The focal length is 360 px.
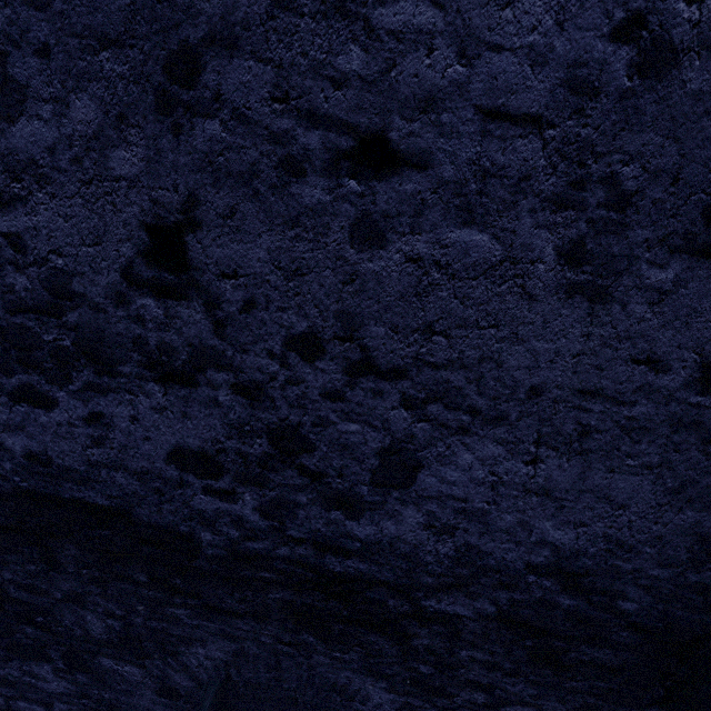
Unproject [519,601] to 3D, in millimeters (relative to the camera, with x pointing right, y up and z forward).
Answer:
(834, -1252, 1809)

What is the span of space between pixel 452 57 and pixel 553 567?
2.27m

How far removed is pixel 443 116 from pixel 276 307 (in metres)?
1.00

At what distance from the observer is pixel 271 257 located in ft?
5.01

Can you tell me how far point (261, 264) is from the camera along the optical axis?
154cm

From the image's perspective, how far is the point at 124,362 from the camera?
1701mm

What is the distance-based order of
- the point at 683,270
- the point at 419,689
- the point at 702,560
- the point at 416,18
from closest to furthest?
the point at 416,18 → the point at 683,270 → the point at 702,560 → the point at 419,689

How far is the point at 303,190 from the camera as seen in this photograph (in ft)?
4.77

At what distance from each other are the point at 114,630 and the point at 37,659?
63cm

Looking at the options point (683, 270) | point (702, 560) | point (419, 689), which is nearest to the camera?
point (683, 270)

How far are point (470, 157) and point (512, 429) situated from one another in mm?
1156

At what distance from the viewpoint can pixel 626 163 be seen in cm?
133

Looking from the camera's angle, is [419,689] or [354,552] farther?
[419,689]

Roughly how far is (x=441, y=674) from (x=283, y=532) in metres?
1.20

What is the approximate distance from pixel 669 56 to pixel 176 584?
322cm

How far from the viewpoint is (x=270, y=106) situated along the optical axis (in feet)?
4.60

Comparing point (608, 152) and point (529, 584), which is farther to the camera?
point (529, 584)

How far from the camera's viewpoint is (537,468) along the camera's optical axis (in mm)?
1638

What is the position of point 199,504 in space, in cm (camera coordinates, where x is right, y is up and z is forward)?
(-81, -78, 185)

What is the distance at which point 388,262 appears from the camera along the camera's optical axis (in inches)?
58.6

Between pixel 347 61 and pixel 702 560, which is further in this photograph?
pixel 702 560

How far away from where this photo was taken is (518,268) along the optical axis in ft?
4.75

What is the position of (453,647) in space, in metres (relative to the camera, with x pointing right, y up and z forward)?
(0.53, -1.57, 1.91)
